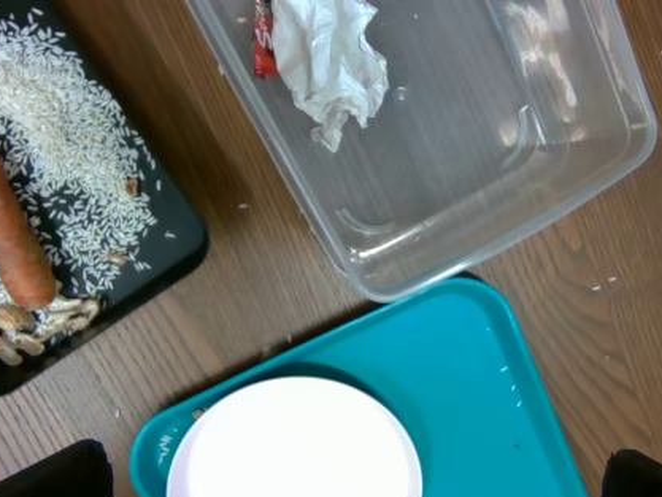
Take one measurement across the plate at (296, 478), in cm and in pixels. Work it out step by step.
Real size ~ 18.2 cm
Edges: (169, 473), (421, 473)
Size in the image = 421 - 169 = 252 px
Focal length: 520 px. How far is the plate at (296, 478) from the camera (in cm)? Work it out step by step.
Depth = focal length * real size / size in the image = 520 * 18.2 / 252 = 37.6 cm
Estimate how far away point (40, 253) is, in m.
0.324
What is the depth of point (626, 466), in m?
0.089
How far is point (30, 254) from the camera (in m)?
0.316
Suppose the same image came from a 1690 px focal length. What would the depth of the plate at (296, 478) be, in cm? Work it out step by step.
Depth = focal length * real size / size in the image = 1690 * 18.2 / 252 = 122.1 cm
